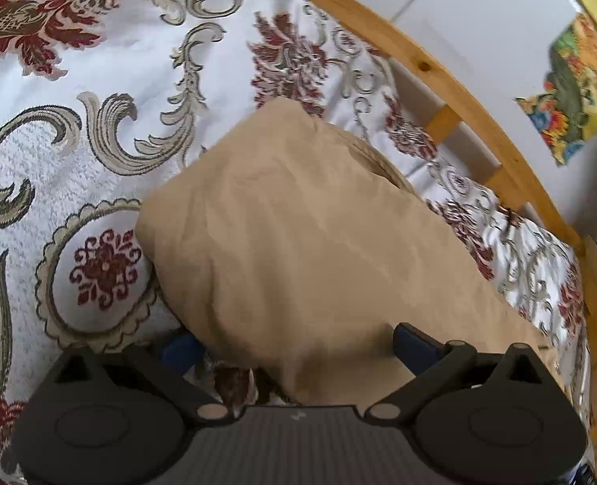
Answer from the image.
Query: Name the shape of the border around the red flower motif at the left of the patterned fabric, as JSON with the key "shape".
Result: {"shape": "round"}
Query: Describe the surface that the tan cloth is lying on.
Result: It is lying on a white fabric with a red and grey ornamental pattern.
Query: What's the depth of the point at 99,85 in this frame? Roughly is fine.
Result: Approximately 13 centimeters
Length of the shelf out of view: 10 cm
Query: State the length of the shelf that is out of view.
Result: The shelf that is out of view is 10 cm long.
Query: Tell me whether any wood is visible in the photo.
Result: Yes, it is.
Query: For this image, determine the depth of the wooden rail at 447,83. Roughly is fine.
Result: Approximately 46 centimeters
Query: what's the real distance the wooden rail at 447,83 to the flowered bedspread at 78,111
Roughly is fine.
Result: Approximately 59 centimeters
